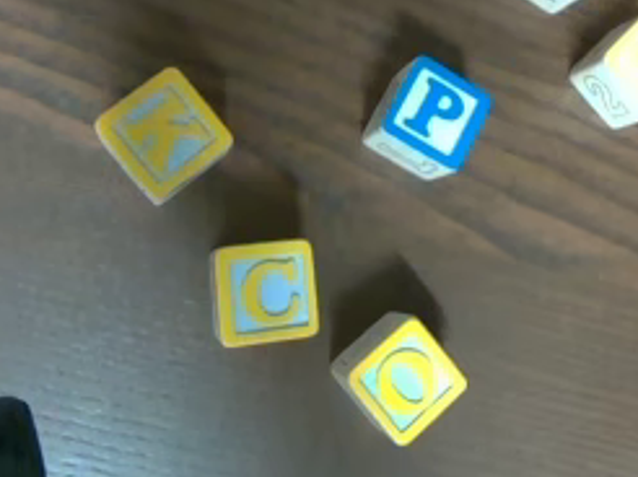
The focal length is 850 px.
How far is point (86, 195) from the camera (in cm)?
27.3
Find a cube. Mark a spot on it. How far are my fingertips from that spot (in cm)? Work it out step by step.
Where the fingertips would meet: at (430, 449), depth: about 9.5 cm
Cube: at (164, 136), depth: about 25.4 cm
Forward = object depth - fingertip depth = 25.4 - 9.5 = 15.9 cm
Right of the fingertips: about -8.2 cm
Down from the fingertips: about -3.8 cm
Distance = sqrt(forward^2 + right^2 + down^2) = sqrt(15.9^2 + (-8.2)^2 + (-3.8)^2) = 18.3 cm
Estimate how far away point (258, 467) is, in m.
0.278
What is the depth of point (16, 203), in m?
0.266
